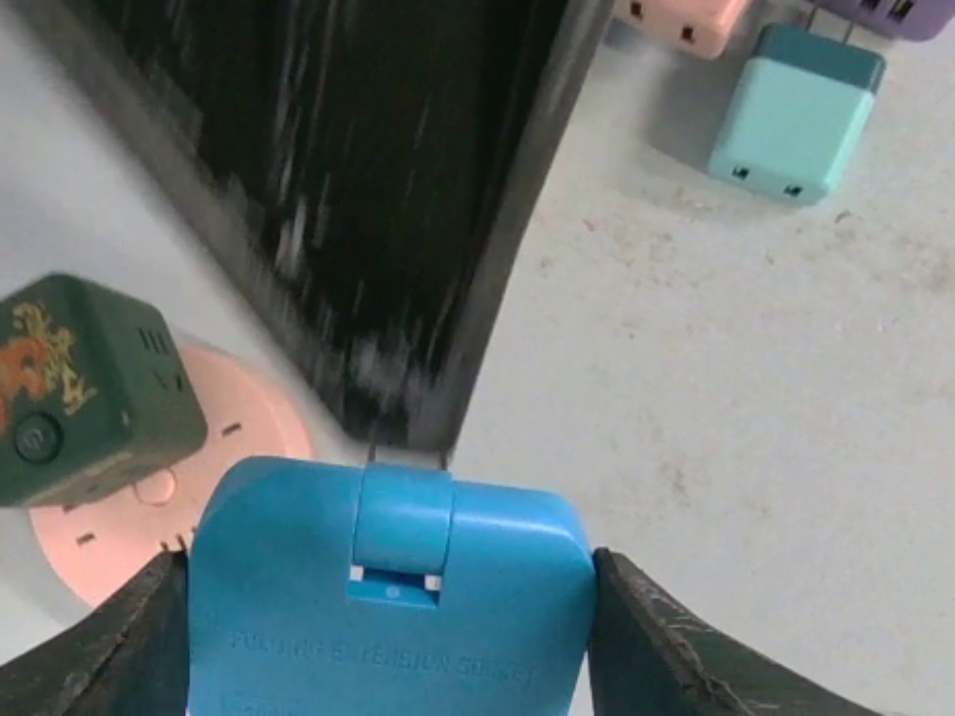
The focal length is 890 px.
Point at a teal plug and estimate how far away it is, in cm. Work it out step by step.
Position in the image: (811, 75)
Edges: (737, 93), (858, 139)
Size in the image = sqrt((858 - 737)^2 + (139 - 93)^2) = 129 px
Actual size ≈ 4.0 cm
Depth = focal length * actual size / size in the image = 890 * 4.0 / 129 = 27.6 cm
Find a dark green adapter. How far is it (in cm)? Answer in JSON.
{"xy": [58, 382], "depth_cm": 25.3}
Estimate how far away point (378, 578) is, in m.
0.142
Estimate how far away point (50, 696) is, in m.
0.086
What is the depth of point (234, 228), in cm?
8.6
